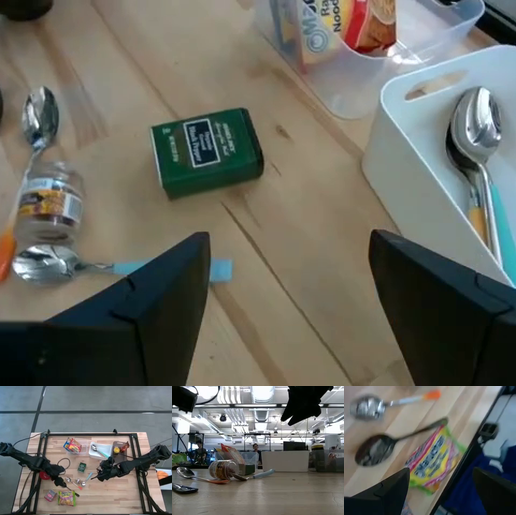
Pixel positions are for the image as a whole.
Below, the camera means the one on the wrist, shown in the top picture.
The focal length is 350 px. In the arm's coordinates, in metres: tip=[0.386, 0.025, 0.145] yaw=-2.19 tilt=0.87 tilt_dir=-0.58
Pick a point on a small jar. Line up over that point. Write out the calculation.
Small jar: pixel (50, 201)
Where the gripper would land: (289, 325)
Error right in the picture ~ -0.164 m
Error up in the picture ~ 0.073 m
Picture right, in the arm's axes = (cos(yaw), sin(yaw)) = (cos(-2.19), sin(-2.19)) = (-0.580, -0.814)
Picture up, in the arm's axes = (-sin(yaw), cos(yaw)) = (0.814, -0.580)
Move = error right * picture right + error up * picture up = -0.164 * (-0.580, -0.814) + 0.073 * (0.814, -0.580) = (0.155, 0.091) m
New position = tip + move = (0.386, 0.025) + (0.155, 0.091) = (0.541, 0.116) m
Length of the move = sqrt(0.155**2 + 0.091**2) = 0.180 m
Lined up before moving (within 0.02 m)? 0.180 >= 0.02, so no
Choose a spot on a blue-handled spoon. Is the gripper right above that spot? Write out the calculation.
Blue-handled spoon: pixel (64, 264)
Where the gripper would land: (289, 325)
Error right in the picture ~ -0.159 m
Error up in the picture ~ 0.037 m
Picture right, in the arm's axes = (cos(yaw), sin(yaw)) = (cos(-2.19), sin(-2.19)) = (-0.580, -0.814)
Picture up, in the arm's axes = (-sin(yaw), cos(yaw)) = (0.814, -0.580)
Move = error right * picture right + error up * picture up = -0.159 * (-0.580, -0.814) + 0.037 * (0.814, -0.580) = (0.122, 0.108) m
New position = tip + move = (0.386, 0.025) + (0.122, 0.108) = (0.508, 0.133) m
Length of the move = sqrt(0.122**2 + 0.108**2) = 0.163 m
Lined up (within 0.02 m)? 0.163 >= 0.02, so no
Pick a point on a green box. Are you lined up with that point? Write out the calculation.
Green box: pixel (207, 152)
Where the gripper would land: (289, 325)
Error right in the picture ~ -0.061 m
Error up in the picture ~ 0.122 m
Picture right, in the arm's axes = (cos(yaw), sin(yaw)) = (cos(-2.19), sin(-2.19)) = (-0.580, -0.814)
Picture up, in the arm's axes = (-sin(yaw), cos(yaw)) = (0.814, -0.580)
Move = error right * picture right + error up * picture up = -0.061 * (-0.580, -0.814) + 0.122 * (0.814, -0.580) = (0.135, -0.021) m
New position = tip + move = (0.386, 0.025) + (0.135, -0.021) = (0.521, 0.004) m
Length of the move = sqrt(0.135**2 + (-0.021)**2) = 0.137 m
Lined up (within 0.02 m)? 0.137 >= 0.02, so no
